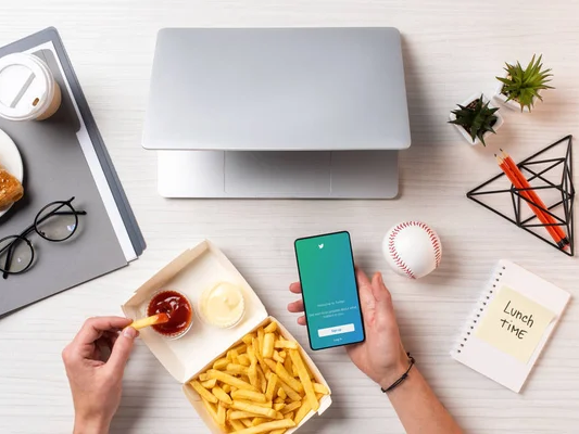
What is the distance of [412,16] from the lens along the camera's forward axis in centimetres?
85

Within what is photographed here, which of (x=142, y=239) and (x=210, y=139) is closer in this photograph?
(x=210, y=139)

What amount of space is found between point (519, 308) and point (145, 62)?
2.59 ft

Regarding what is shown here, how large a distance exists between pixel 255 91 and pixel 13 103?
417 mm

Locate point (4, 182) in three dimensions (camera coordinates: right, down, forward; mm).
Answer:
(-477, -57, 787)

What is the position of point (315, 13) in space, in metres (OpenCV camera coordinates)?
(0.05, -0.37, 0.86)

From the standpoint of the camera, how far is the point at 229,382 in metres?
0.76

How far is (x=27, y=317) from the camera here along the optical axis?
32.4 inches

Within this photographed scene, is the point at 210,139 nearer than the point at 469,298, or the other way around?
the point at 210,139

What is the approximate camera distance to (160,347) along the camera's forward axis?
80 cm

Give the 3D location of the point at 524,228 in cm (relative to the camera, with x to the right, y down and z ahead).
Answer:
(41, 2, 82)

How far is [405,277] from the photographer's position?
82 centimetres

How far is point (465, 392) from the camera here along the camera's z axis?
808 millimetres

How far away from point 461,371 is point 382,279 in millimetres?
204

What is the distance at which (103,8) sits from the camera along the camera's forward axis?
0.86 metres

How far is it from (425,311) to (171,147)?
51 cm

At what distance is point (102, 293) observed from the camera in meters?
0.83

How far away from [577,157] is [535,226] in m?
0.15

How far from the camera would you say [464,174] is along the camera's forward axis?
84 cm

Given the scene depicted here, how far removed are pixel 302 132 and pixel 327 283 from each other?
26cm

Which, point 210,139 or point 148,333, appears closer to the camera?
point 210,139
